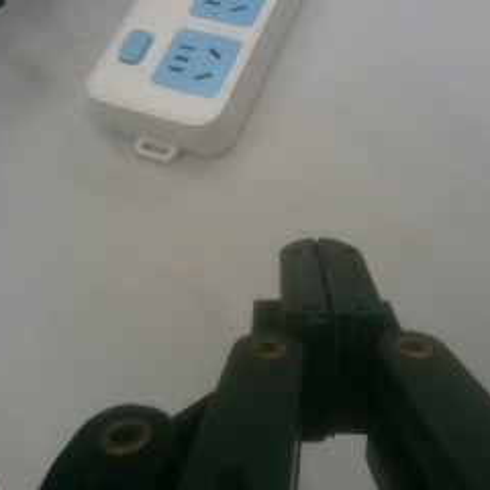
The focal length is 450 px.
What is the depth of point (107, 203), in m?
0.22
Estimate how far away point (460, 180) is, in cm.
20.3
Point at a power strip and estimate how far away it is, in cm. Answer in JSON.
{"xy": [180, 72], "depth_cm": 20.3}
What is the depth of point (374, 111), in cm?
21.9
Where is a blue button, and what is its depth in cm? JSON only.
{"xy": [137, 41], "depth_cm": 20.9}
